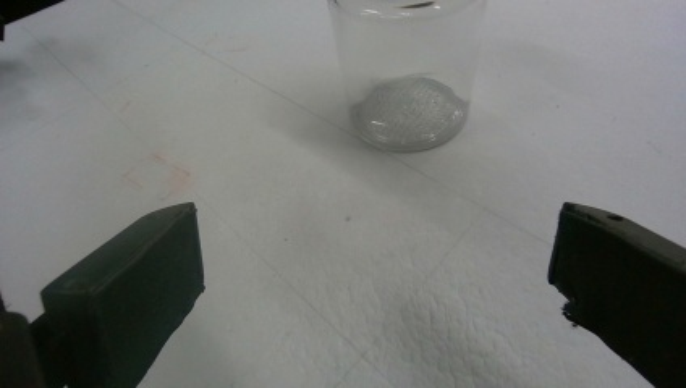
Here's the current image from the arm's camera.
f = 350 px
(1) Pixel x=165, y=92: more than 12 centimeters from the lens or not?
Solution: Yes.
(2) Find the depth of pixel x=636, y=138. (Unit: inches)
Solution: 7.4
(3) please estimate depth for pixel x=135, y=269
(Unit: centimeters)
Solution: 6.3
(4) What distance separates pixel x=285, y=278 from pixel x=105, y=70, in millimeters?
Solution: 286
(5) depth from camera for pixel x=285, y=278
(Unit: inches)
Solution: 6.7
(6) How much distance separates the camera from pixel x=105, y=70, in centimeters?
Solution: 32.0
